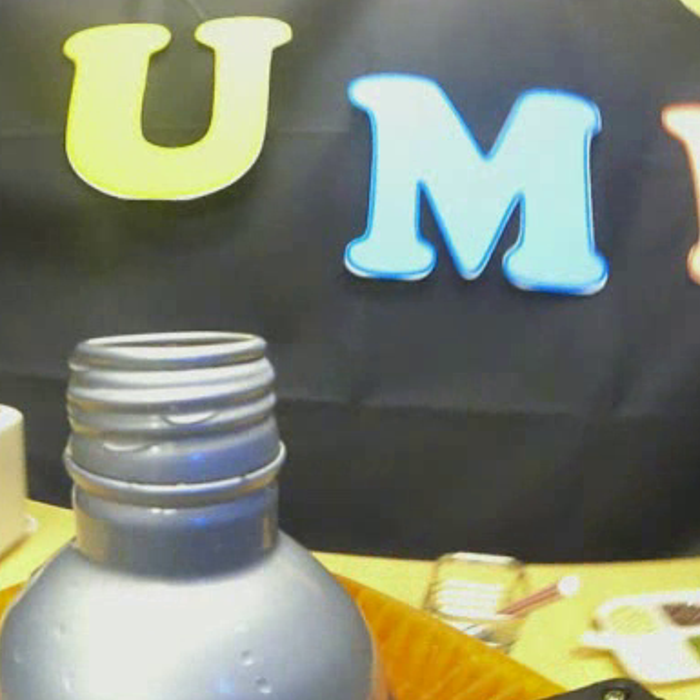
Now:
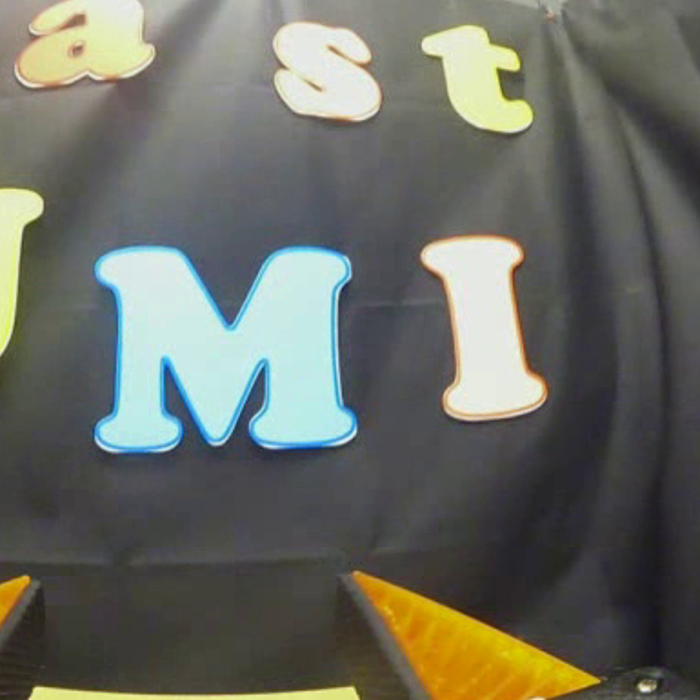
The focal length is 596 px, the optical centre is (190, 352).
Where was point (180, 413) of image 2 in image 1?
[435, 240]
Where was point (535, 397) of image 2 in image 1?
out of view
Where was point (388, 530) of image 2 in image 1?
[627, 393]
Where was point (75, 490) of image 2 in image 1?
[316, 318]
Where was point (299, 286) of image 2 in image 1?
[552, 127]
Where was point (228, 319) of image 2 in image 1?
[484, 149]
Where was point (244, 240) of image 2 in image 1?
[492, 83]
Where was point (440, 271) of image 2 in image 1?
[682, 136]
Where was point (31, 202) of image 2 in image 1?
[279, 29]
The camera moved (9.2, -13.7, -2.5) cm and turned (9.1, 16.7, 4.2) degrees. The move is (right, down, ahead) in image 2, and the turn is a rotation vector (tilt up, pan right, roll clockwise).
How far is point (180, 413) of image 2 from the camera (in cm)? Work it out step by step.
In image 1: (435, 240)
Lens distortion: too large to triangulate
Depth ≈ 72.5 cm
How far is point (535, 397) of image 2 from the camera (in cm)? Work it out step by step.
In image 1: out of view, so can't triangulate
Depth ≈ 72.2 cm
